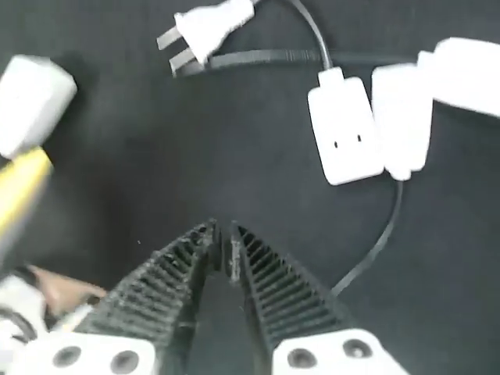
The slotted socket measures 0.03m across.
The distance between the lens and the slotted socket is 0.18m.
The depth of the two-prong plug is 0.18m.
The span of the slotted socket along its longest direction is 0.06m.
